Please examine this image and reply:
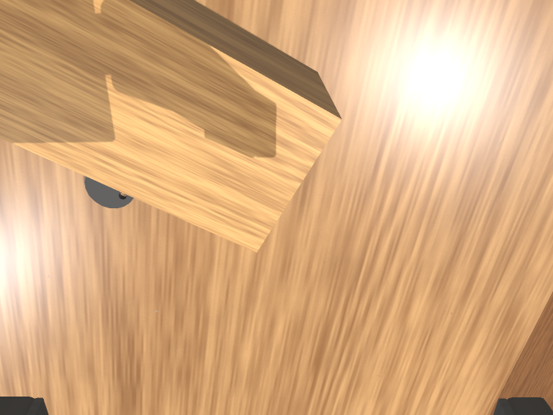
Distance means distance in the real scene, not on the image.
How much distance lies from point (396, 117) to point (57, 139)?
6.02 inches

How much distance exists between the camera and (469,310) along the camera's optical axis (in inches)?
11.51

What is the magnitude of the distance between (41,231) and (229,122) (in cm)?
15.3

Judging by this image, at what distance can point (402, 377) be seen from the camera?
1.041 feet

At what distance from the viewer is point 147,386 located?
312mm

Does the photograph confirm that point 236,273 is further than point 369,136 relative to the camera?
Yes

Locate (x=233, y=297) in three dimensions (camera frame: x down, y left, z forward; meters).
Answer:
(0.053, 0.025, 0.281)

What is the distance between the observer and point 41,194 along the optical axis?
0.245 m

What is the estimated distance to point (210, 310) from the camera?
28.5 centimetres

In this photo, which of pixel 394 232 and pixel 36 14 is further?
pixel 394 232

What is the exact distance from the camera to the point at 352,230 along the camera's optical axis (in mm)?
262

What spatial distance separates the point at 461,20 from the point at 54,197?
215mm

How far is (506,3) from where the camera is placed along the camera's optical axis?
21.0cm

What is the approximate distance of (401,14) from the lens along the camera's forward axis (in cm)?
21.1

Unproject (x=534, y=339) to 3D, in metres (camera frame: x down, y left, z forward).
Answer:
(0.324, -0.636, 1.173)

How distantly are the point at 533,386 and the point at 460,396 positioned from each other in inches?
44.42

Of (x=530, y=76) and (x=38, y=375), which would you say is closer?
(x=530, y=76)
